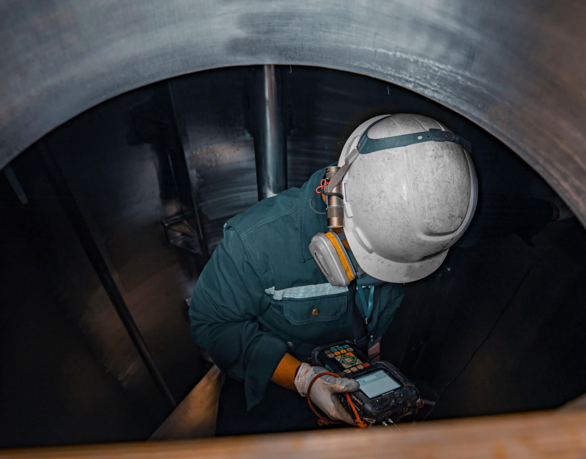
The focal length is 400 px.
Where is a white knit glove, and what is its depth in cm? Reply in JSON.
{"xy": [325, 390], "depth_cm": 73.9}
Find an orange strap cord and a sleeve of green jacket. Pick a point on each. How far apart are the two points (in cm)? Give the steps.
Orange strap cord: pixel (324, 418), depth ~ 79.4 cm
Sleeve of green jacket: pixel (235, 317), depth ~ 82.5 cm
Difference across the image ~ 26.5 cm
Depth difference = 82.5 - 79.4 = 3.1 cm
Distance = sqrt(difference across the image**2 + depth difference**2) = sqrt(26.5**2 + 3.1**2) = 26.7 cm
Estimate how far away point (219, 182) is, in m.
1.106
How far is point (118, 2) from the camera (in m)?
0.567
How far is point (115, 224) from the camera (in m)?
0.851
